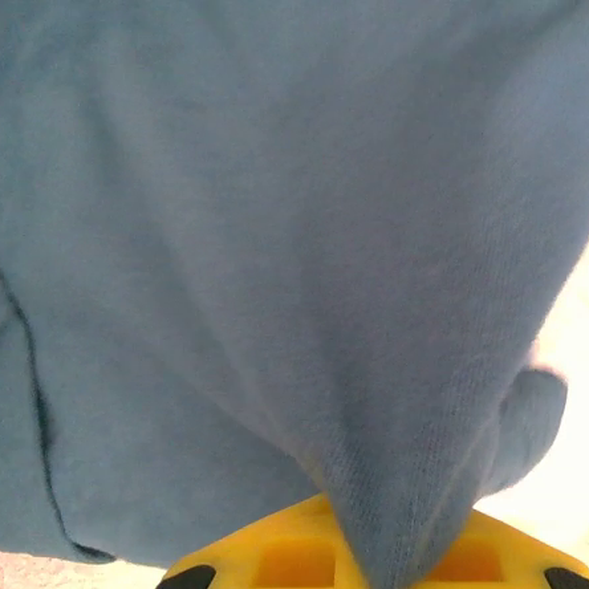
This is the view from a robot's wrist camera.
The sideways and vertical offset from the gripper's axis to the blue cloth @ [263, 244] is 48 millimetres to the left and 6 millimetres up.
To be level with the blue cloth, the gripper must still advance 142 millimetres.
